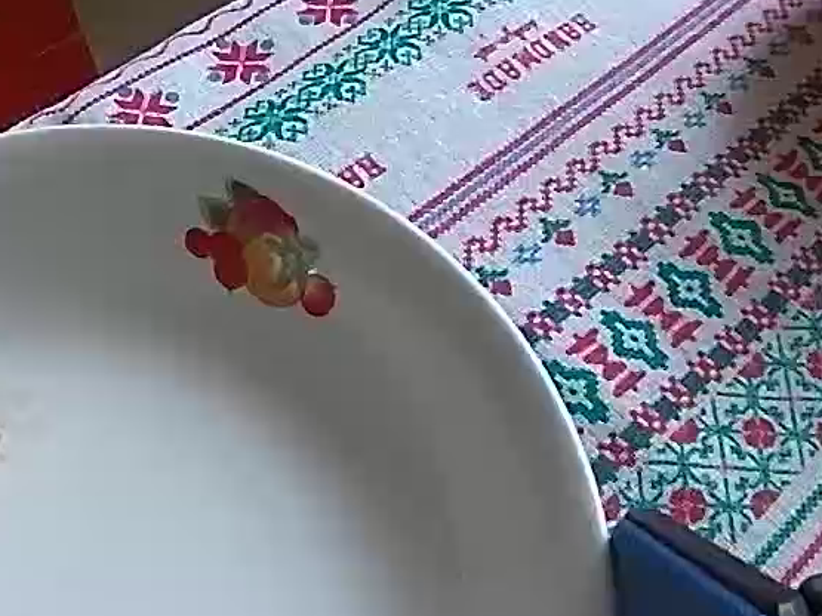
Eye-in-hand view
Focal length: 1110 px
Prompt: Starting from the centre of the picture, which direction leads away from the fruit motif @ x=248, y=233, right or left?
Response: right

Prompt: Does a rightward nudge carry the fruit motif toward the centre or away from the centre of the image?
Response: toward the centre

